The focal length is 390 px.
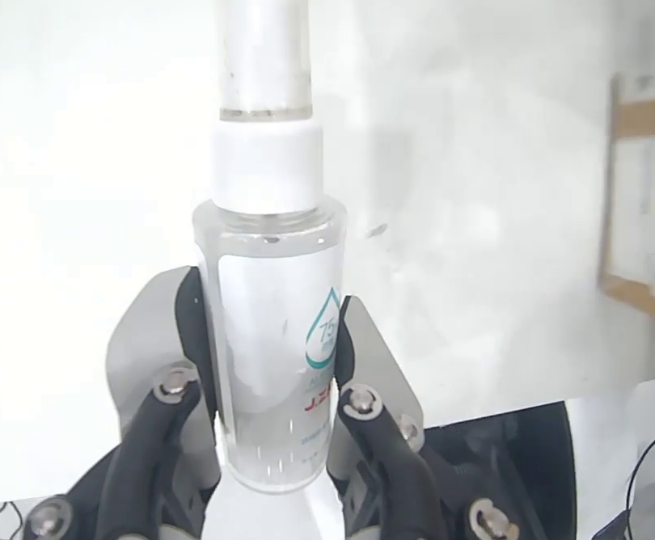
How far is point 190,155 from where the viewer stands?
209mm

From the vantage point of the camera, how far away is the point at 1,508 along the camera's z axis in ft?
3.019

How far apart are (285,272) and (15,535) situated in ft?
4.908

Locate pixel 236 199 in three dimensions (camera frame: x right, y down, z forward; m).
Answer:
(-0.022, -0.017, 0.095)

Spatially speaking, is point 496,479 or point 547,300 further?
point 496,479

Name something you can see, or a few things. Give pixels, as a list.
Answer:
- clear spray bottle (263, 216)

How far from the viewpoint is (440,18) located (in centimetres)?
20.8

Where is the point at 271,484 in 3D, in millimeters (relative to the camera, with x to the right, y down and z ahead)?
(-18, 72, 122)

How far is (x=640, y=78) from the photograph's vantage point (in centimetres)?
21.1

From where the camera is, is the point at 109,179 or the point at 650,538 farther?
the point at 650,538

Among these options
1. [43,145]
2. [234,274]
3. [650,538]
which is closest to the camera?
[234,274]

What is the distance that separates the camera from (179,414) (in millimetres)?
81

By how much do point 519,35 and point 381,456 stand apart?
227 millimetres

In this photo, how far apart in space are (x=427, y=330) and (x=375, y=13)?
0.179m

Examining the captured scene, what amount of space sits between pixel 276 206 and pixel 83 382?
0.752 feet

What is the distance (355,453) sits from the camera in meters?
0.085

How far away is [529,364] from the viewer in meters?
0.273

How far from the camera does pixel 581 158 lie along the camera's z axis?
0.781 ft
